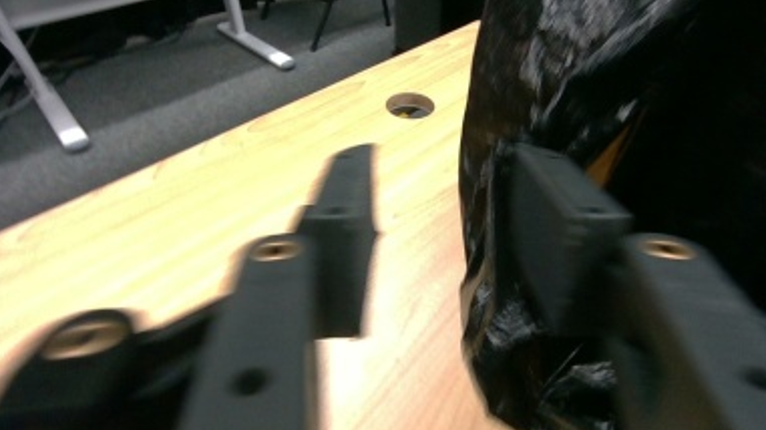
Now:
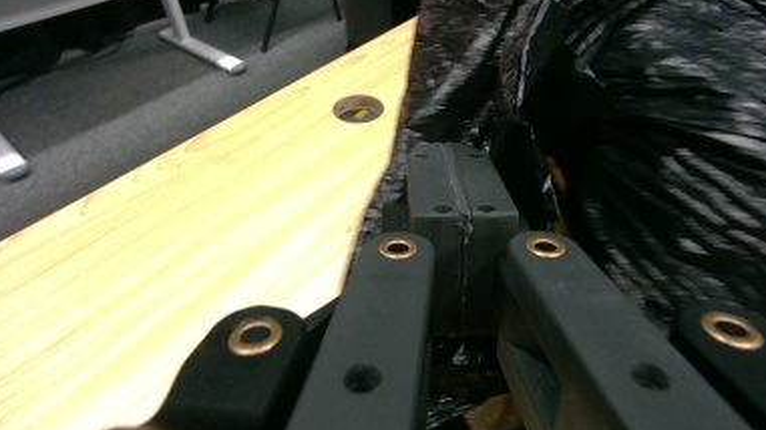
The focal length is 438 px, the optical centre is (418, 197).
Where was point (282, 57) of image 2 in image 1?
[330, 57]
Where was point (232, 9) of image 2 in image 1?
[286, 8]
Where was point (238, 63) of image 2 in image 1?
[288, 59]
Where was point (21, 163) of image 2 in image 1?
[83, 137]
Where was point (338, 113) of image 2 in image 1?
[391, 108]
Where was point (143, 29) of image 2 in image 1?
[203, 21]
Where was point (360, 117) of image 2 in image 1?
[409, 115]
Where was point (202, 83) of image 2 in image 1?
[252, 76]
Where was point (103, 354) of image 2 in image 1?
[168, 303]
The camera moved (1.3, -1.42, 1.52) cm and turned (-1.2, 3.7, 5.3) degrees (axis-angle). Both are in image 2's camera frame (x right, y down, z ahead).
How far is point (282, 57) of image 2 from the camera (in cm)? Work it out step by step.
Match in image 1: (330, 57)
Lens distortion: small
Without the rotation = (330, 57) rotated by (1.2, -3.7, -5.3) degrees = (286, 55)
Shift in x = 286 - 282 = 4 px, too small to triangulate
Depth ≈ 177.0 cm
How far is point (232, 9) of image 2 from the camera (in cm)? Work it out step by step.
Match in image 1: (286, 8)
Lens distortion: small
Without the rotation = (286, 8) rotated by (1.2, -3.7, -5.3) degrees = (235, 7)
Shift in x = 235 - 232 = 3 px, too small to triangulate
Depth ≈ 207.8 cm
